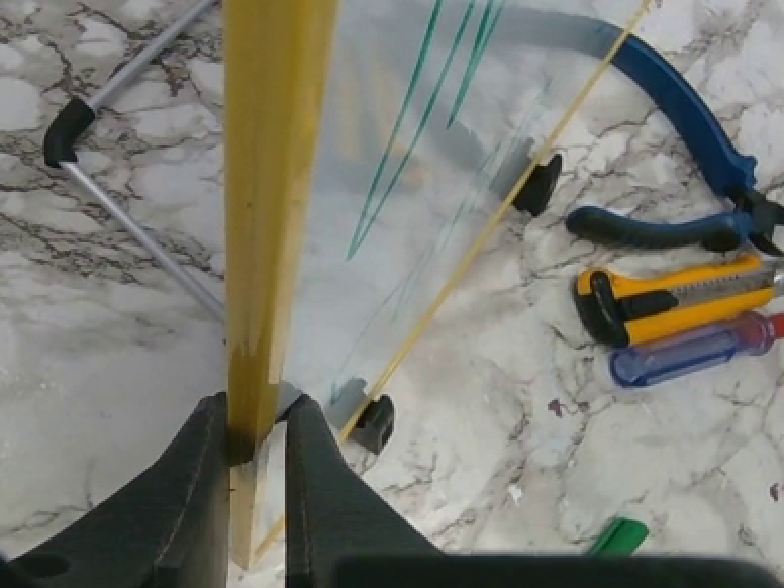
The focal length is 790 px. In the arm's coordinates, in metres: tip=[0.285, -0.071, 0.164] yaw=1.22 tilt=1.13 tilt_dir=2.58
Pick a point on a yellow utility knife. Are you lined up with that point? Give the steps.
Yellow utility knife: pixel (625, 312)
Spot straight below the gripper: (111, 450)
Gap right in the image ~ 0.230 m
Gap up in the image ~ 0.066 m
Image right, in the arm's axes = (cos(yaw), sin(yaw)) = (cos(1.22), sin(1.22)) = (0.344, 0.939)
Image up, in the arm's axes = (-sin(yaw), cos(yaw)) = (-0.939, 0.344)
Move = gap right * image right + gap up * image up = 0.230 * (0.344, 0.939) + 0.066 * (-0.939, 0.344) = (0.017, 0.239) m
Target = tip + move = (0.285, -0.071) + (0.017, 0.239) = (0.302, 0.168) m
Length of the move = sqrt(0.017**2 + 0.239**2) = 0.240 m
Lined up (within 0.02 m)? 0.240 >= 0.02, so no
